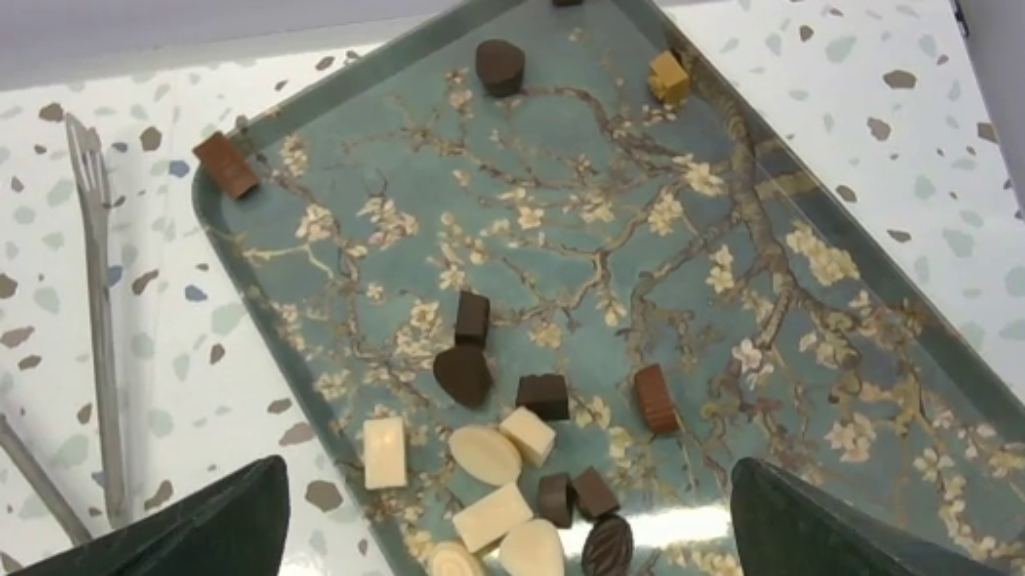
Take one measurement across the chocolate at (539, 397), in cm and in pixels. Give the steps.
Real span ≈ 2.4 cm
Opposite edges: (518, 397), (567, 397)
Span in pixels = 567 - 518 = 49 px
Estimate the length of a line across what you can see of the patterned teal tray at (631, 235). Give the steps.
Real span ≈ 31.0 cm
Opposite edges: (375, 534), (836, 203)
Span in pixels = √((836 - 375)² + (534 - 203)²) = 568 px
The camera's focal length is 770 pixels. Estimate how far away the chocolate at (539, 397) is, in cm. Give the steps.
Depth = focal length · real span / span in pixels = 770 · 2.4 / 49 = 37.7 cm
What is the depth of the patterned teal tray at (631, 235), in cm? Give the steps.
Depth = focal length · real span / span in pixels = 770 · 31.0 / 568 = 42.0 cm
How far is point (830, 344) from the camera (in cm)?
41.1
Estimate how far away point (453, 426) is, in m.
0.41
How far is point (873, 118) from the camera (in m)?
0.46
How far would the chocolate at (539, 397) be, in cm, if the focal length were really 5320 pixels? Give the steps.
Depth = focal length · real span / span in pixels = 5320 · 2.4 / 49 = 260.6 cm
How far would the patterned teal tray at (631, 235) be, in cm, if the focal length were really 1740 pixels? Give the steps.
Depth = focal length · real span / span in pixels = 1740 · 31.0 / 568 = 95.0 cm
